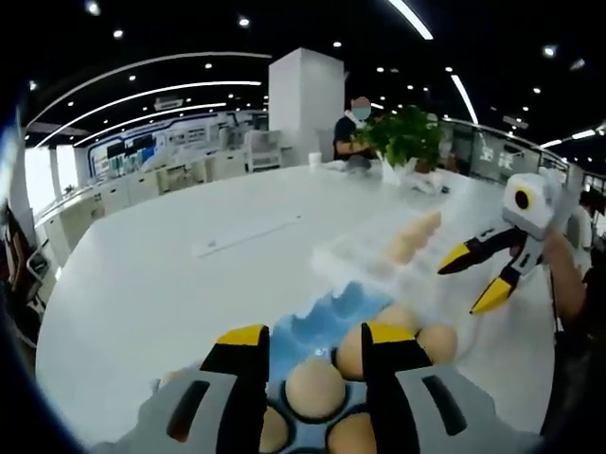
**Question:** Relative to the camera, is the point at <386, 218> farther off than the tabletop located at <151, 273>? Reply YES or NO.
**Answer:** YES

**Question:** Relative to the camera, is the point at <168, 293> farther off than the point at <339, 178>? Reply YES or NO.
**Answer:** NO

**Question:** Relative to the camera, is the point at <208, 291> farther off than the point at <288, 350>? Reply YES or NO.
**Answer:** YES

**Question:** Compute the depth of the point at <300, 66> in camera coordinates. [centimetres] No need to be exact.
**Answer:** about 238 cm

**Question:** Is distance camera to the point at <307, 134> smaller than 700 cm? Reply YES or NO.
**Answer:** YES

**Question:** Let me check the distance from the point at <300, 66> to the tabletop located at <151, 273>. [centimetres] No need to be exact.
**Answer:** about 341 cm

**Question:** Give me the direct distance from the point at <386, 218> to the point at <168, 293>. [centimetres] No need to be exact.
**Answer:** about 40 cm

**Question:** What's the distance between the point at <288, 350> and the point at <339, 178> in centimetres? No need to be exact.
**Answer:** about 74 cm

